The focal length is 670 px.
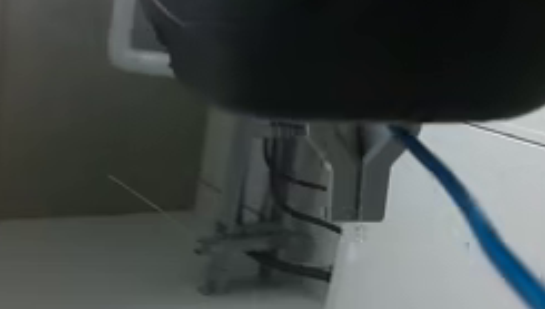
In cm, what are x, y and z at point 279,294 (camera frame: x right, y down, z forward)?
(2.0, 42.6, 204.3)

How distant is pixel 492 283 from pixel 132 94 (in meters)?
1.526

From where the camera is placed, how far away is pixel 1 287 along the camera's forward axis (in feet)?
5.898

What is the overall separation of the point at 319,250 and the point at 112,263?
628mm

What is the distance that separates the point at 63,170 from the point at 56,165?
2.9 centimetres

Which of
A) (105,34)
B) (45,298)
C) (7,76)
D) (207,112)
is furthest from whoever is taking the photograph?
(207,112)

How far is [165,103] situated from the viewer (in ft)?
8.203

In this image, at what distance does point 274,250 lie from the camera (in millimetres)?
2067

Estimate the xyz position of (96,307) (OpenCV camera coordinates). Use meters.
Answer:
(-0.455, 0.399, 1.772)

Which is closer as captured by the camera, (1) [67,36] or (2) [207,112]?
(1) [67,36]

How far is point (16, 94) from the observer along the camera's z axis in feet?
7.223

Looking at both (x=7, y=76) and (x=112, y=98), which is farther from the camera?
(x=112, y=98)

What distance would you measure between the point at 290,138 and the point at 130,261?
63.0 centimetres

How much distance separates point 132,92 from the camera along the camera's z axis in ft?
7.937

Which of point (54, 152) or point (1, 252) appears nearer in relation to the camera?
point (1, 252)

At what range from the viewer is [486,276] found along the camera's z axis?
131.5cm

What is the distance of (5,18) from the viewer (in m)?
2.128

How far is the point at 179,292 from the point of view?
1.943 m

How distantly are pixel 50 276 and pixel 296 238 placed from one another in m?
0.714

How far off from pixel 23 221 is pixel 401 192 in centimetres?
136.7

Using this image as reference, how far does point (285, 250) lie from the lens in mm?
2085

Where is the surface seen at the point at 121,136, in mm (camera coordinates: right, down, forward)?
(-536, -62, 2437)

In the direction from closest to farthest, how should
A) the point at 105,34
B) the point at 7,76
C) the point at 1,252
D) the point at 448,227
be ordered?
the point at 448,227
the point at 1,252
the point at 7,76
the point at 105,34
